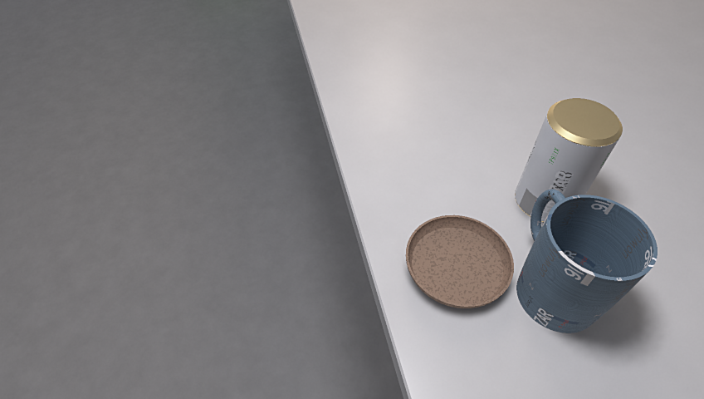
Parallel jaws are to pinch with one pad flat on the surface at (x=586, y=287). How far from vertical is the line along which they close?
90 deg
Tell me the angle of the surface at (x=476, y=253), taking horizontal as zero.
0 deg
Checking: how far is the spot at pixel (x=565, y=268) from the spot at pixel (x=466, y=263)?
12 cm
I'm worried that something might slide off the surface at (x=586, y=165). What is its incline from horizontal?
90 deg
